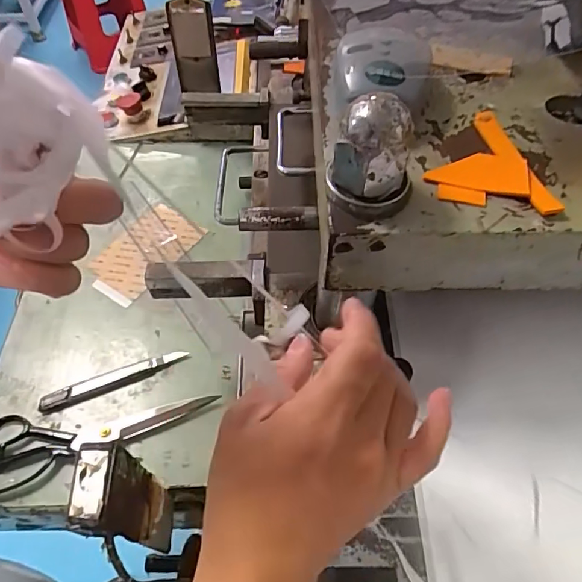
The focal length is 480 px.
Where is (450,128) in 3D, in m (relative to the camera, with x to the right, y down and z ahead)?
(0.115, -0.116, 0.342)

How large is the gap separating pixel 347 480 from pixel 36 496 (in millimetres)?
411

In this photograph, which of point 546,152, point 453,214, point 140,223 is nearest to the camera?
point 453,214

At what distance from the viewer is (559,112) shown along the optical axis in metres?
0.369

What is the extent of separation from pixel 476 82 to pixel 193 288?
0.298m

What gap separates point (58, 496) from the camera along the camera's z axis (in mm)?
477

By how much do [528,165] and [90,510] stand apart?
0.343 meters

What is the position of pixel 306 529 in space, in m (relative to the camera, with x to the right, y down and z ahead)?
(0.006, 0.100, 0.200)

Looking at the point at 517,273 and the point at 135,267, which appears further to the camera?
the point at 135,267

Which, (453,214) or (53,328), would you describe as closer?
(453,214)

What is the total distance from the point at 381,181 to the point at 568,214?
12.1cm

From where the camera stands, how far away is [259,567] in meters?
0.201

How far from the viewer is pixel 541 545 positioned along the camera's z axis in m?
0.329

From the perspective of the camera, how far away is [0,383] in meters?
0.552

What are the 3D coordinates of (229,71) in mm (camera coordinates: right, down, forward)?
(-108, -388, 844)

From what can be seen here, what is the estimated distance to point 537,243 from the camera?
293 millimetres

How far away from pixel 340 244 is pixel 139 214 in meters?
0.493

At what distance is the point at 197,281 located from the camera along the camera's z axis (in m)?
0.446

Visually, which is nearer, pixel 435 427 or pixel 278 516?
pixel 278 516

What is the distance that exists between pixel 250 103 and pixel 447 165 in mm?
358

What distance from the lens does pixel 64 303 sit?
61.1 cm

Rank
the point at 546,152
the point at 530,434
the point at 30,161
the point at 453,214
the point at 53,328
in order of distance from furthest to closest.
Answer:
1. the point at 53,328
2. the point at 530,434
3. the point at 546,152
4. the point at 453,214
5. the point at 30,161

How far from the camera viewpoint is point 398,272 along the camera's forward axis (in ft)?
1.028
